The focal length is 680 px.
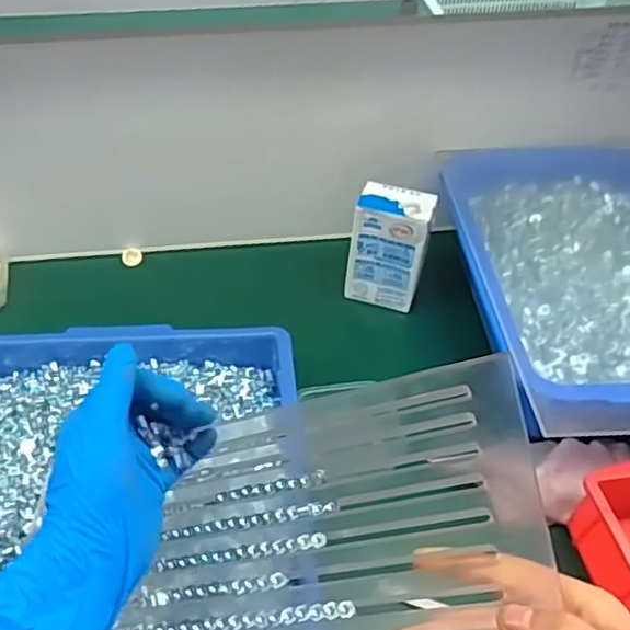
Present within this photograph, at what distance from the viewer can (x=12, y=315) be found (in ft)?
2.107

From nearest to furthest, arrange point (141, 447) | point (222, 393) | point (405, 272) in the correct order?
1. point (141, 447)
2. point (222, 393)
3. point (405, 272)

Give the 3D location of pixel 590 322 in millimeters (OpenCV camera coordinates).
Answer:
(213, 10, 558)

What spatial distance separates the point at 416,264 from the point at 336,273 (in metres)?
0.085

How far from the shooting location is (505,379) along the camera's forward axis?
370 mm

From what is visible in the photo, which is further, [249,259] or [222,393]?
[249,259]

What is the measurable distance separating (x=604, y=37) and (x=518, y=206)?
0.156 m

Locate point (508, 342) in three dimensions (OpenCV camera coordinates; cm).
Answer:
(13.8, 2.3, 50.9)

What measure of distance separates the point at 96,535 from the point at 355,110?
566 mm

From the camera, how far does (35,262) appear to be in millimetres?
656

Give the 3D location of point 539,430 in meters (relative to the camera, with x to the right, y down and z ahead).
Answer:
(0.143, 0.077, 0.451)

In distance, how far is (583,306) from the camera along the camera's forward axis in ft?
1.899

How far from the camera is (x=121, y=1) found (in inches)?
83.13

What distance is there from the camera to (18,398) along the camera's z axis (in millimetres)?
528

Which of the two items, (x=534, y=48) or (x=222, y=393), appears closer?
(x=222, y=393)

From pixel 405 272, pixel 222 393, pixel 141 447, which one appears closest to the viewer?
pixel 141 447

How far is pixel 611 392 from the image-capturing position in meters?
0.486

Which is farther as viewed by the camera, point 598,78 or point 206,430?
point 598,78

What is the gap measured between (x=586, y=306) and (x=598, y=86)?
0.223 metres

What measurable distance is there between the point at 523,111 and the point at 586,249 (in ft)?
0.518

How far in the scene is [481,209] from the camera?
0.676m

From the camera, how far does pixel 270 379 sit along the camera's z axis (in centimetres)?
57.3

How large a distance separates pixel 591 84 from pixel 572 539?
16.28 inches
